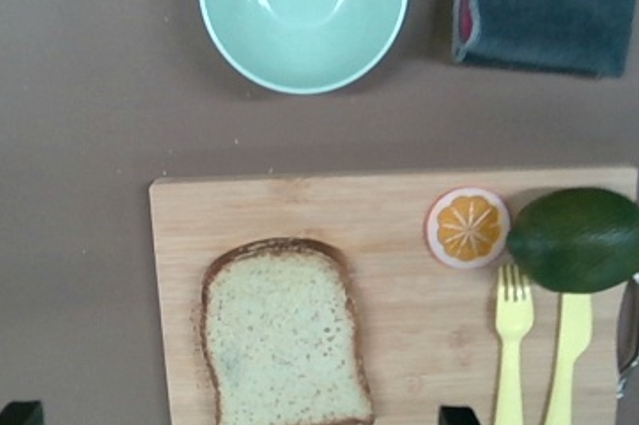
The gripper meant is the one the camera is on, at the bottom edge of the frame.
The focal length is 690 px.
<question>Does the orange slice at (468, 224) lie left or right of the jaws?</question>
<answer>right</answer>
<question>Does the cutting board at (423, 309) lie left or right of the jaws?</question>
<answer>right</answer>
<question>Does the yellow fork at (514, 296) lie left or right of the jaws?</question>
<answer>right</answer>
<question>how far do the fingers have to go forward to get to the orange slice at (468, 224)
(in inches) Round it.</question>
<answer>12 inches</answer>
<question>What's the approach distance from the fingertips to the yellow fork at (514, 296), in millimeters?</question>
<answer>301 millimeters</answer>
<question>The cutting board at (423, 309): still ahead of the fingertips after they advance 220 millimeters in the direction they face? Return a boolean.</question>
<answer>true</answer>
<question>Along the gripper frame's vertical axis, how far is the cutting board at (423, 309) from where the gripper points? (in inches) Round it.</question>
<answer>3 inches down</answer>
